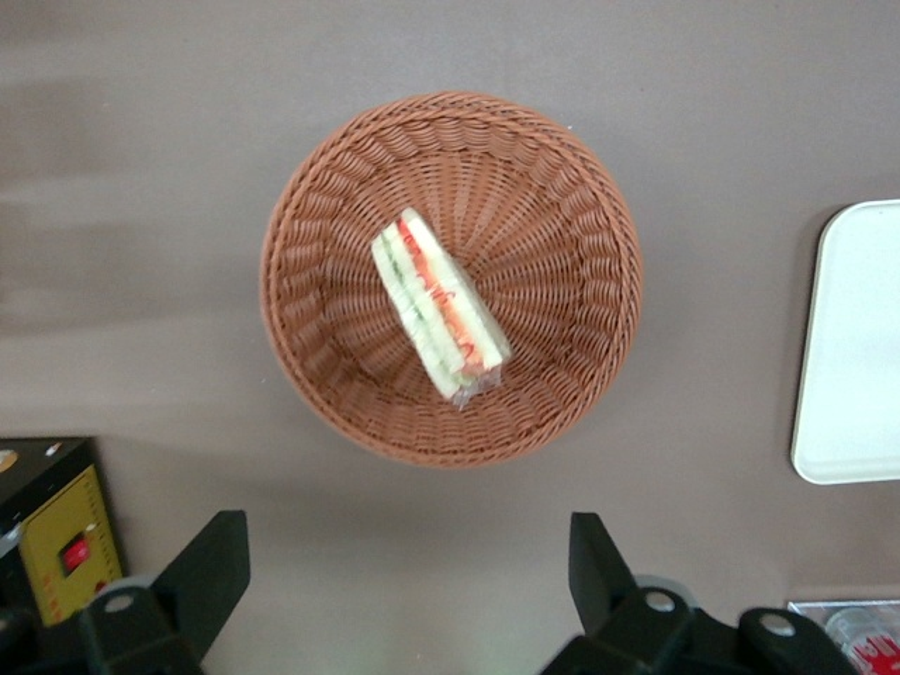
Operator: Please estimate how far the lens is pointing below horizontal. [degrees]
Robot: 73
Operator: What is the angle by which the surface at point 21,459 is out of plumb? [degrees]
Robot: 0
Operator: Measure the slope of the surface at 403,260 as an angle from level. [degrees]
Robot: 49
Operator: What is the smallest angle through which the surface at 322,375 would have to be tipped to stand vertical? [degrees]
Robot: 28
